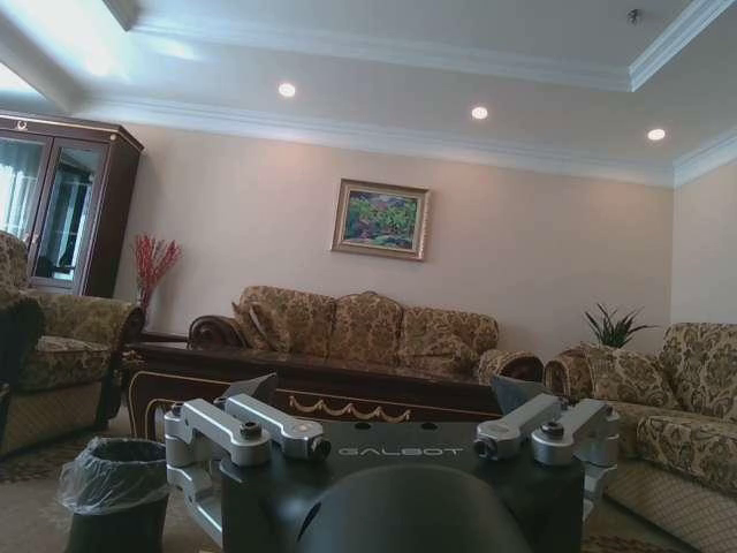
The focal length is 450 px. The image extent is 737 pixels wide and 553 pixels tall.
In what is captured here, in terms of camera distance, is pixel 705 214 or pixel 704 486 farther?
pixel 705 214

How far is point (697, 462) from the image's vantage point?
153.4cm

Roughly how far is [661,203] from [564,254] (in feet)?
3.43

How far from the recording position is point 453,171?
13.281ft

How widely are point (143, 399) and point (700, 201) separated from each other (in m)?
4.33

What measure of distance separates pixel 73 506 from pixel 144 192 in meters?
3.40

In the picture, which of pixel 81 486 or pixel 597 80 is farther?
pixel 597 80

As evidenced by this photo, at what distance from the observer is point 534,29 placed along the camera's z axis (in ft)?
9.14

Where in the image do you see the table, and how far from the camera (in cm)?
[324,386], 169.7 cm

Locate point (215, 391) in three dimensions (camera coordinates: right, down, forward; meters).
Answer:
(-0.552, 0.415, 1.683)

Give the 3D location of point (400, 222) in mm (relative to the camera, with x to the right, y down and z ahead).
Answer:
(324, -504, 3957)

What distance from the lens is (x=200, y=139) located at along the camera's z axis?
403.5 cm

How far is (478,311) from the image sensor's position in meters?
3.87

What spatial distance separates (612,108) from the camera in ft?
10.96

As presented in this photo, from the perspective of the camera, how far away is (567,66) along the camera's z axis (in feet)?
10.10

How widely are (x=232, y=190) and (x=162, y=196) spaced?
608mm

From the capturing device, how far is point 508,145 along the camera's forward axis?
4.05m

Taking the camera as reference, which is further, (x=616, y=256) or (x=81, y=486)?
(x=616, y=256)

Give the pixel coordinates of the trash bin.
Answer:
[116, 490]
